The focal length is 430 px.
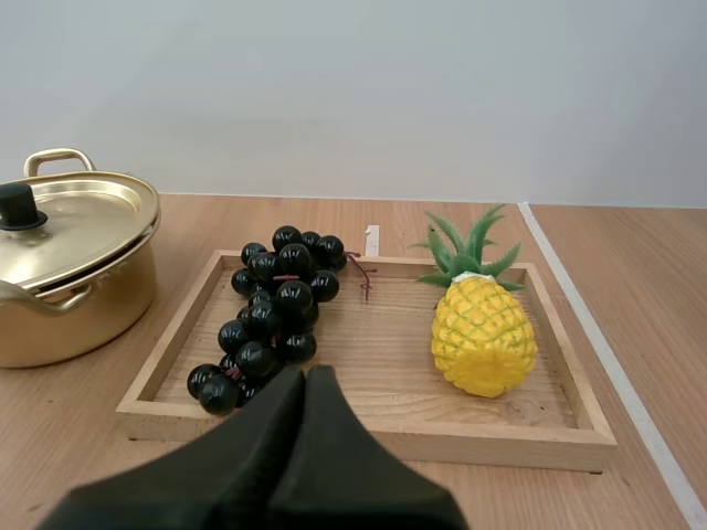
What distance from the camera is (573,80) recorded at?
1.301 ft

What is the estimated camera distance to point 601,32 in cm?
37.3

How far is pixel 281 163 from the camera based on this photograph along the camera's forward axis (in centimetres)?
46.6

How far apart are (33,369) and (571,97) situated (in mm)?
494

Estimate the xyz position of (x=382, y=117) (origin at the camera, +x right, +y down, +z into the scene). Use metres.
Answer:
(0.026, -0.151, 0.429)

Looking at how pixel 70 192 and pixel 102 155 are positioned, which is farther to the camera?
pixel 102 155

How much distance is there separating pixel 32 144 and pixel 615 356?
0.598 meters

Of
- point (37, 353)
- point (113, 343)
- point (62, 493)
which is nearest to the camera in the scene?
point (62, 493)

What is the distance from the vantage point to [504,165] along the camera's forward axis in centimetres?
45.0

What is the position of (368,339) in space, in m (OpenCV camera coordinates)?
(0.008, 0.048, 0.294)

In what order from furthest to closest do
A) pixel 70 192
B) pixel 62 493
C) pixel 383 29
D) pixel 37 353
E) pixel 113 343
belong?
pixel 383 29, pixel 70 192, pixel 113 343, pixel 37 353, pixel 62 493

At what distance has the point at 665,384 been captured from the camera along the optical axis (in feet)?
0.893

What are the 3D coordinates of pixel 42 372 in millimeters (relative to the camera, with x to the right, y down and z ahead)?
(-208, 69, 282)

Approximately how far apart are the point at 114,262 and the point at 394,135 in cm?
28.9

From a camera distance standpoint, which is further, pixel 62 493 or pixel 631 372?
pixel 631 372

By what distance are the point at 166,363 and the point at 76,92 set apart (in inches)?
13.23

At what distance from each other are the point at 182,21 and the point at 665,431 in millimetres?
485

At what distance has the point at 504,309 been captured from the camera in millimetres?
233

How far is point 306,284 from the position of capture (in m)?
0.256

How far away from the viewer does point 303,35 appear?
38.9 cm

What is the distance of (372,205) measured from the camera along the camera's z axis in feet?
1.544

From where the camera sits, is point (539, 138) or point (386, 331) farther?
point (539, 138)

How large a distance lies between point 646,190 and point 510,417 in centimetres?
35.1
